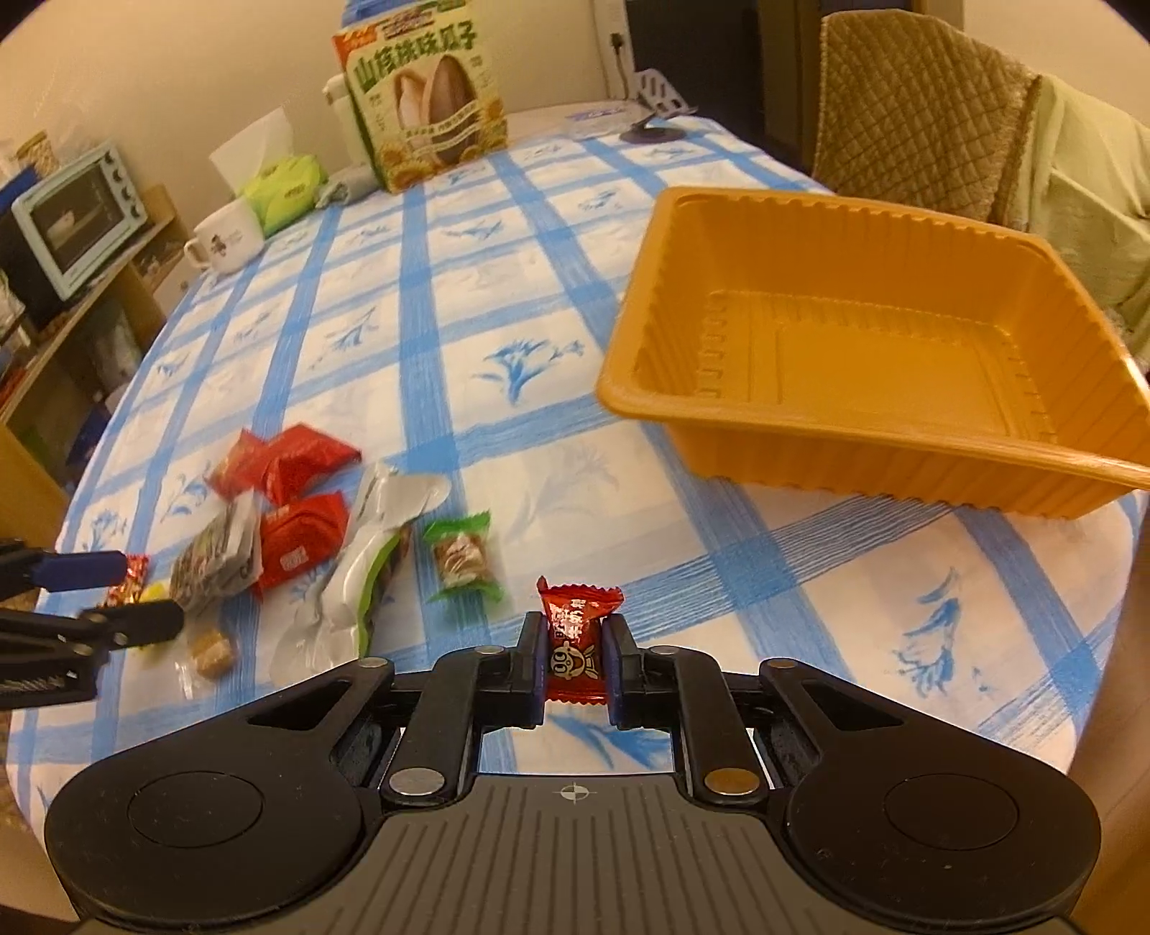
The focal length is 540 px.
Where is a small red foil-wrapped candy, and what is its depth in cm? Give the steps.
Pixel: (575, 644)
Opposite edges: (565, 703), (581, 585)
Size in pixels = √((581 - 565)² + (703 - 585)²) = 119 px
Physical size ≈ 2.9 cm
Distance from the camera = focal length · physical size / size in pixels = 540 · 2.9 / 119 = 13.2 cm
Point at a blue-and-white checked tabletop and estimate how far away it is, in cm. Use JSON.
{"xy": [446, 345], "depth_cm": 33.8}
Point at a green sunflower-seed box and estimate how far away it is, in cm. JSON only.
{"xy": [425, 94], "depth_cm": 52.3}
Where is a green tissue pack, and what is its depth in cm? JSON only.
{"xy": [284, 188], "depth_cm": 61.5}
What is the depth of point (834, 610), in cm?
18.9
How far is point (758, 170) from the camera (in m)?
0.46
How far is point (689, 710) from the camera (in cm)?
7.3
